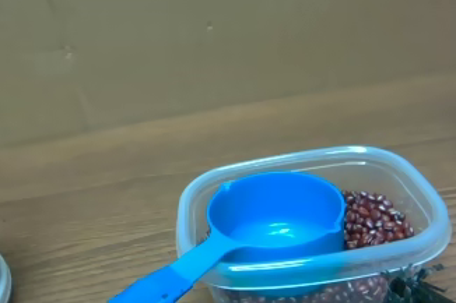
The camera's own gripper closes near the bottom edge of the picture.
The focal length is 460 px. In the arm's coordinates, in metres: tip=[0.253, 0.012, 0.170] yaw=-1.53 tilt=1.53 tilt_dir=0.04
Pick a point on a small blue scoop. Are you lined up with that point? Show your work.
Small blue scoop: at (274, 210)
Where the gripper would land, going straight down: below the image
Gap right in the image: about 0.053 m
Gap up in the image: about 0.202 m
Image right, in the arm's axes = (cos(yaw), sin(yaw)) = (cos(-1.53), sin(-1.53)) = (0.041, -0.999)
Image up, in the arm's axes = (-sin(yaw), cos(yaw)) = (0.999, 0.041)
Move = gap right * image right + gap up * image up = 0.053 * (0.041, -0.999) + 0.202 * (0.999, 0.041) = (0.204, -0.045) m
Goal = tip + move = (0.253, 0.012) + (0.204, -0.045) = (0.457, -0.033) m
Length of the move = sqrt(0.204^2 + (-0.045)^2) = 0.209 m
Lined up (within 0.02 m)? 0.209 >= 0.02, so no
